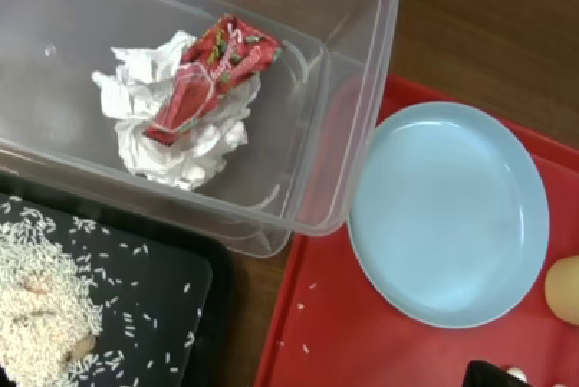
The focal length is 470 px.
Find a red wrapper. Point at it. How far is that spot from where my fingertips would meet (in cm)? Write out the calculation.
Where the fingertips would meet: at (234, 385), depth ≈ 9.5 cm
Red wrapper: at (234, 51), depth ≈ 34.6 cm
Forward = object depth − fingertip depth = 34.6 − 9.5 = 25.1 cm
Right of the fingertips ≈ -0.2 cm
Down from the fingertips ≈ -15.9 cm
Total distance = √(forward² + right² + down²) = √(25.1² + (-0.2)² + (-15.9)²) = 29.7 cm
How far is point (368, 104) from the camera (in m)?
0.288
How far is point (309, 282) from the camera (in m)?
0.364
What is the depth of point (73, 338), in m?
0.323
